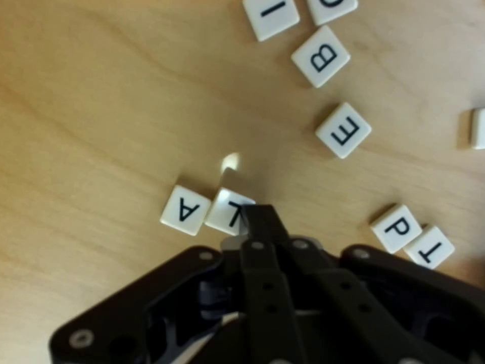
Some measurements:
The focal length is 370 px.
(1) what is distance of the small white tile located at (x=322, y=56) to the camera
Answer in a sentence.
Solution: The small white tile located at (x=322, y=56) sits 15.7 cm from the camera.
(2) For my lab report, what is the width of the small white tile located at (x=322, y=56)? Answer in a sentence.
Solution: Width-wise, the small white tile located at (x=322, y=56) comes in at 2.0 cm.
